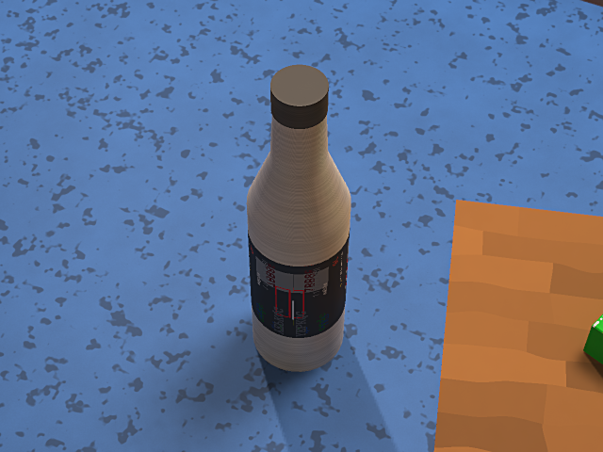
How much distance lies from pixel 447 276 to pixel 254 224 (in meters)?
0.197

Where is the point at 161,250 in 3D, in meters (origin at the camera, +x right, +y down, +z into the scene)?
(-0.098, 0.017, 0.840)

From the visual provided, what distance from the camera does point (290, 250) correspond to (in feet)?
2.223

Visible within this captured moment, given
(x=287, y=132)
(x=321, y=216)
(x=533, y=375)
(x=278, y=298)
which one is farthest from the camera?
(x=533, y=375)

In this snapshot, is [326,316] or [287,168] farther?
[326,316]

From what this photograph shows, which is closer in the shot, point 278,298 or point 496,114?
point 278,298

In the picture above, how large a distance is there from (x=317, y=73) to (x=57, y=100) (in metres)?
0.366

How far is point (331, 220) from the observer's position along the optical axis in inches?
26.43

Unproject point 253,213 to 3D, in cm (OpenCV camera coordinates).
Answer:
(-2.7, -0.7, 67.8)

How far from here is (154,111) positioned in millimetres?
923

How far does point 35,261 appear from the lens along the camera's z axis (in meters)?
0.834

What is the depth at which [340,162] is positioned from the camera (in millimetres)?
892

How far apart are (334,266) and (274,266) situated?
3.6 cm

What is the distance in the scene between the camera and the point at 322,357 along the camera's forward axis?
0.774 m

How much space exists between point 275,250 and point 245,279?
0.482 ft

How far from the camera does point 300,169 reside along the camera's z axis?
0.644m

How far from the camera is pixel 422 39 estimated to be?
0.974 m

